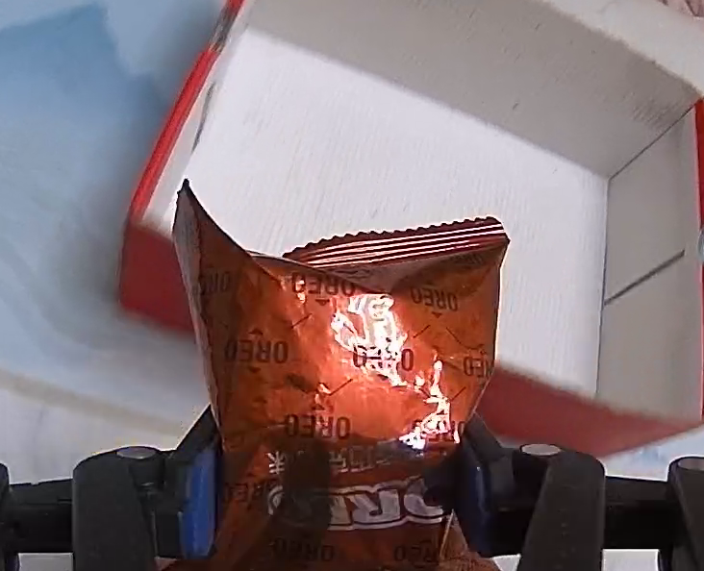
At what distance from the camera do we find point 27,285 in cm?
33.0

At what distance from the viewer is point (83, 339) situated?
13.00 inches

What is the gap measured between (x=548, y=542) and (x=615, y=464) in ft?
1.169

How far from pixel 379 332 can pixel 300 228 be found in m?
0.264

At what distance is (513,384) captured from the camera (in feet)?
0.952

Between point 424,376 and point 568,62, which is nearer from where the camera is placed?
point 424,376

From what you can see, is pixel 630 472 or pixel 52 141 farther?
pixel 630 472

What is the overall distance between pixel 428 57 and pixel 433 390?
332 millimetres

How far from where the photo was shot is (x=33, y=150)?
0.355m

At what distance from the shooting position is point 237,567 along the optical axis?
0.130 m

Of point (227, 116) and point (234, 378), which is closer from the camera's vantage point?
point (234, 378)

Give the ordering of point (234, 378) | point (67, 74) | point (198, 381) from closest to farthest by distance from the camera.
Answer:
1. point (234, 378)
2. point (198, 381)
3. point (67, 74)

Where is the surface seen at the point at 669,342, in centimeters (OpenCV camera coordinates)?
(17.0, 3.2, 35.9)

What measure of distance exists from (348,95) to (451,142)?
0.072 m

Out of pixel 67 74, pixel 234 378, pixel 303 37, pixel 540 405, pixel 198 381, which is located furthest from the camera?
pixel 303 37

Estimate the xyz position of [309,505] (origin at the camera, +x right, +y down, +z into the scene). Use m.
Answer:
(-0.008, 0.041, 0.129)

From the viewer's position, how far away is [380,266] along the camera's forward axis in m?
0.138

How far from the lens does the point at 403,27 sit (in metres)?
0.405

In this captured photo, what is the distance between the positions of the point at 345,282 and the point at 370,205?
282 mm

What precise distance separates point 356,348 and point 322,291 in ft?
0.039

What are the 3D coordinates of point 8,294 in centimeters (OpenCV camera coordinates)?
(-16.8, 0.6, 32.5)

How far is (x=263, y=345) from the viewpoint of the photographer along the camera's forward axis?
0.420 feet

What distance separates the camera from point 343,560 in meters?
0.130
